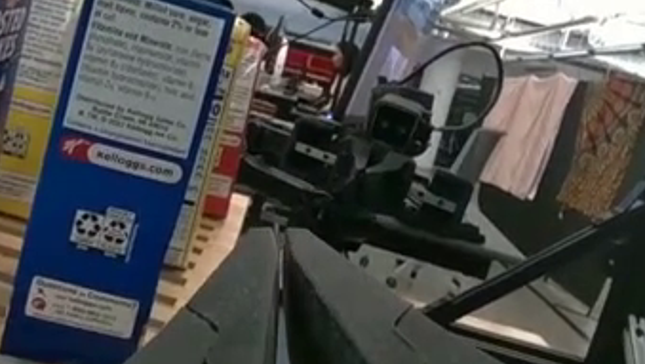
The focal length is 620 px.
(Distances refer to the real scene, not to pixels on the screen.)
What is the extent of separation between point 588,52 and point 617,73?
256 millimetres

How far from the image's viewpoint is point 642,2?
15.631ft

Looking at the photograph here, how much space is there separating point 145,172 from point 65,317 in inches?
2.00

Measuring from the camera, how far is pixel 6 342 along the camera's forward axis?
0.581 feet

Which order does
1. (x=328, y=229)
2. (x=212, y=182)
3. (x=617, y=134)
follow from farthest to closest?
(x=617, y=134), (x=328, y=229), (x=212, y=182)

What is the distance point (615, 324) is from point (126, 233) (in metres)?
0.751

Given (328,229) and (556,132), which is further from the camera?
(556,132)

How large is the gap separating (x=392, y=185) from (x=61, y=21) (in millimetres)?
409

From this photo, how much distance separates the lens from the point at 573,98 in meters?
5.321

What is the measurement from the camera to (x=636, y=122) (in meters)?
4.692

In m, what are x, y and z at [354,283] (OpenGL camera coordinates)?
(0.004, -0.013, -0.084)

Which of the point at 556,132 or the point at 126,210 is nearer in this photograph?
the point at 126,210

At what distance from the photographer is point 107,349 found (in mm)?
182

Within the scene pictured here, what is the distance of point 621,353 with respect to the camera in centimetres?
79.0

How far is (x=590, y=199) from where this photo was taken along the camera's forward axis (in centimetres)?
482.6

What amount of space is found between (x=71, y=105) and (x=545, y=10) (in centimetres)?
538.4

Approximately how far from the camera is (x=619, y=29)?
4.985 meters

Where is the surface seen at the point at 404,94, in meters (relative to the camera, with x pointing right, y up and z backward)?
(0.089, 0.100, -0.716)

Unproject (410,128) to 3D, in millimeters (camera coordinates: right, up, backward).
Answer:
(86, 55, -648)

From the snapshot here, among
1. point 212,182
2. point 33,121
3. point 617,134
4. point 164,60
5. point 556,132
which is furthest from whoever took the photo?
point 556,132

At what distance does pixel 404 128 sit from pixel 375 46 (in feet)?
1.554

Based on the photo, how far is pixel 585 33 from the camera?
16.847ft

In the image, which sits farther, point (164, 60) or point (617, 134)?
point (617, 134)
